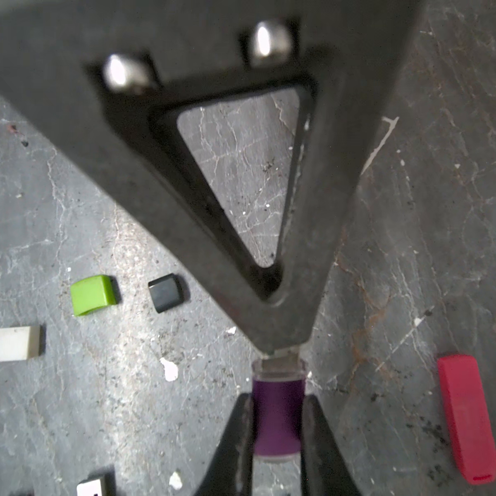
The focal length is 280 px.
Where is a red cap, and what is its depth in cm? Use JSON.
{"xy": [463, 404], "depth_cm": 14.6}
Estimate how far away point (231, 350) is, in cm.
15.5
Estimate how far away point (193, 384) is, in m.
0.152
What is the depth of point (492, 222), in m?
0.168
